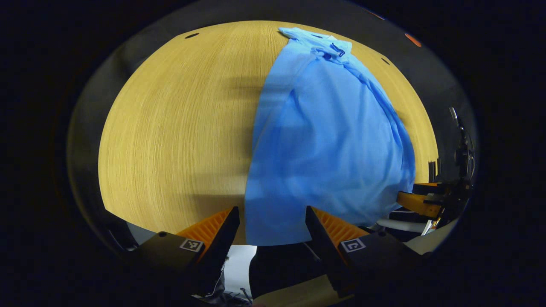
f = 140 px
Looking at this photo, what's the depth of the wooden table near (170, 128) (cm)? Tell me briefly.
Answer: Looking through the camera, the wooden table near (170, 128) is about 15.0 cm away.
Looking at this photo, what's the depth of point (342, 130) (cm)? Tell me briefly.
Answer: Looking through the camera, point (342, 130) is about 18.2 cm away.
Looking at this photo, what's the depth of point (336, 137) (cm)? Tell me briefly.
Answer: Looking through the camera, point (336, 137) is about 18.0 cm away.
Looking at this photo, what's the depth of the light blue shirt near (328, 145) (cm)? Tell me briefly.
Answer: Looking through the camera, the light blue shirt near (328, 145) is about 17.6 cm away.
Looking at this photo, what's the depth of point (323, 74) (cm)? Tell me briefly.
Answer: Looking through the camera, point (323, 74) is about 19.5 cm away.
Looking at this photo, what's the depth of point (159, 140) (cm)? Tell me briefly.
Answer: Looking through the camera, point (159, 140) is about 14.6 cm away.
